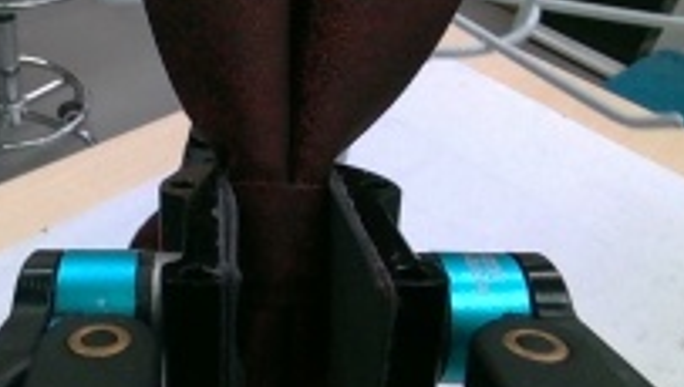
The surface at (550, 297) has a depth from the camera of 80mm.
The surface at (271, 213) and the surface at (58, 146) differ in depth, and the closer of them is the surface at (271, 213).
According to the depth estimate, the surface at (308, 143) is 92mm from the camera.
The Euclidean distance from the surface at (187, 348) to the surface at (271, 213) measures 23mm.
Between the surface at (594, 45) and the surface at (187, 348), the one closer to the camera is the surface at (187, 348).
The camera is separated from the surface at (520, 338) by 72mm.
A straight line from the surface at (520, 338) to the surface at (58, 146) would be 1545mm long.
